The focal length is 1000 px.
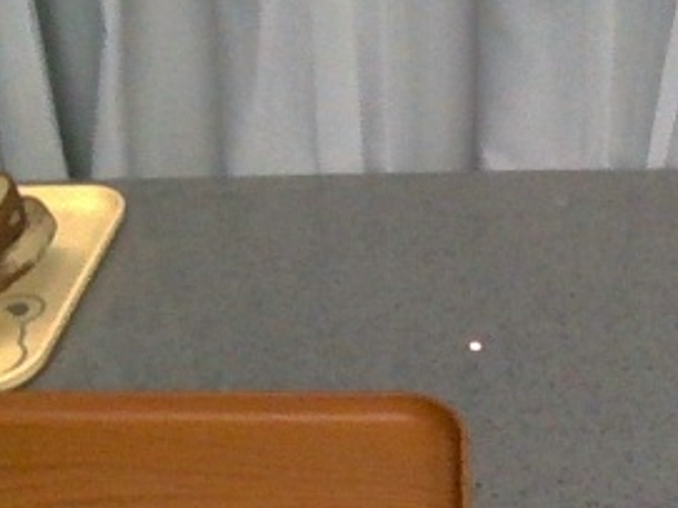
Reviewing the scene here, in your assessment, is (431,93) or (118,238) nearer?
(118,238)

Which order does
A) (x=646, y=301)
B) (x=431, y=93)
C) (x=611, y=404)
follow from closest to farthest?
(x=611, y=404) → (x=646, y=301) → (x=431, y=93)

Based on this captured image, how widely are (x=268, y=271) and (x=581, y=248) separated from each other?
198 millimetres

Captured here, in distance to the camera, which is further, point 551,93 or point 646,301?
point 551,93

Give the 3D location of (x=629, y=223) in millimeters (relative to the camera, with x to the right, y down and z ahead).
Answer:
(194, -20, 655)

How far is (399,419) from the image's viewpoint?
0.482 m

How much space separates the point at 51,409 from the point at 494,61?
1.192ft

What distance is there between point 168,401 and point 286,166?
0.879ft

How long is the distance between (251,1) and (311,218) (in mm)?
146

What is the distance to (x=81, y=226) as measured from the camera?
2.244ft

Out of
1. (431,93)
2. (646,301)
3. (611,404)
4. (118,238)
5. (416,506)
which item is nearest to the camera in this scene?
(416,506)

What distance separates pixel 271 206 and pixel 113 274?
127mm

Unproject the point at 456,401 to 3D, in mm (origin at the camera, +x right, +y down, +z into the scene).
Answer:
(60, 75, 496)

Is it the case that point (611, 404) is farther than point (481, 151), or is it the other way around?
point (481, 151)

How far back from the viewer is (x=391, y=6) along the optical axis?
0.679 metres

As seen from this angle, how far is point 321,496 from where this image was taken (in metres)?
0.441

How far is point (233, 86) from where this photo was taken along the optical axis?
703 mm

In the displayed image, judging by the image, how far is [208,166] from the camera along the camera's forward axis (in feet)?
2.458

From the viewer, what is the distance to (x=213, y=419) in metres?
0.495

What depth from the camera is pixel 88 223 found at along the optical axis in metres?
0.687

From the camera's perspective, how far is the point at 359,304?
584 mm

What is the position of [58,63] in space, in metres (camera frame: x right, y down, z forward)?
(-0.194, -0.132, 0.724)

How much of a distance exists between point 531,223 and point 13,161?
1.245 feet
